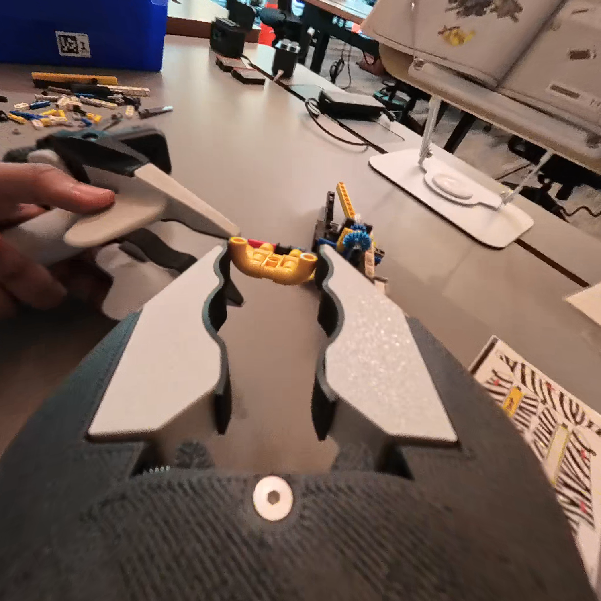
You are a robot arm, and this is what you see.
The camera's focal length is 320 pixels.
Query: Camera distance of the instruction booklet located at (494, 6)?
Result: The estimated depth of the instruction booklet located at (494, 6) from the camera is 12.6 inches.
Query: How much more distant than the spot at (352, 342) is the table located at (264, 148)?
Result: The range offset of the table located at (264, 148) beyond the spot at (352, 342) is 13.7 inches.
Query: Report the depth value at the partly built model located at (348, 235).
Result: The z-distance from the camera to the partly built model located at (348, 235) is 10.0 inches.
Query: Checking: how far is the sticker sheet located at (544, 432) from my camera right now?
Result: The depth of the sticker sheet located at (544, 432) is 10.3 inches.
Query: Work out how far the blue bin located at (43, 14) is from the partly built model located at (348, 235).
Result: The direct distance between the blue bin located at (43, 14) and the partly built model located at (348, 235) works out to 19.9 inches.
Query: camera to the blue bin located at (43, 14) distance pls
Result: The blue bin located at (43, 14) sits 14.4 inches from the camera.
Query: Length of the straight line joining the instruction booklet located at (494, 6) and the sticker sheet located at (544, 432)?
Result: The instruction booklet located at (494, 6) and the sticker sheet located at (544, 432) sit about 15.7 inches from each other.
